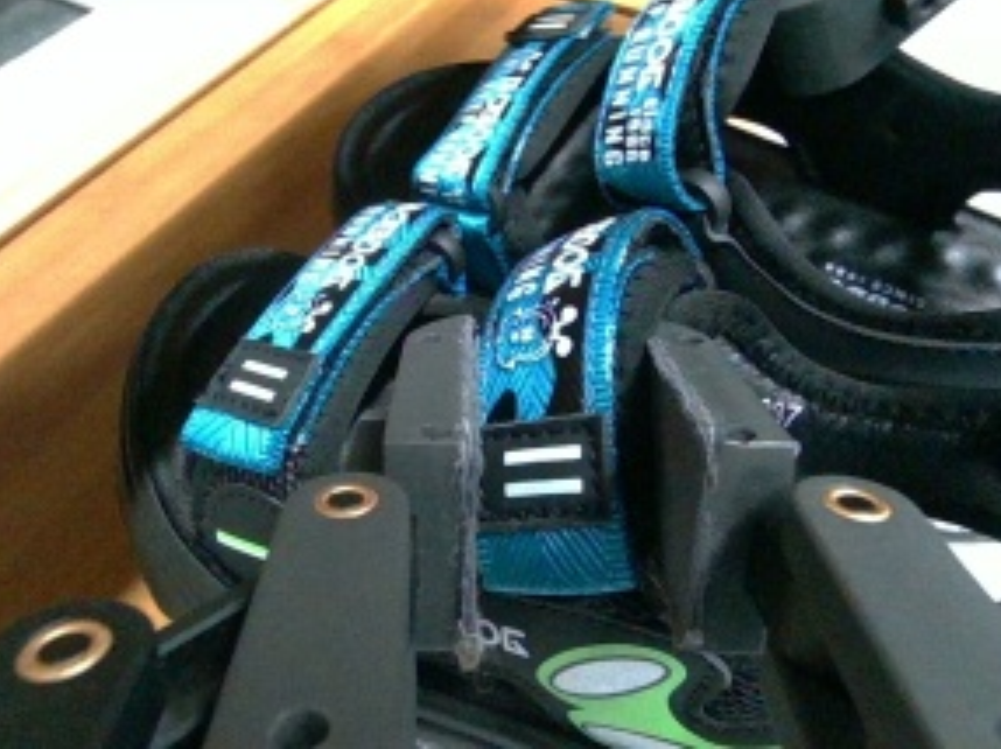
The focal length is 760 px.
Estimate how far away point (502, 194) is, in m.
0.14
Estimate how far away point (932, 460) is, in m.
0.10
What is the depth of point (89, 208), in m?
0.28
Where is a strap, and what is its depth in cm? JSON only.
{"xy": [565, 327], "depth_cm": 9.3}
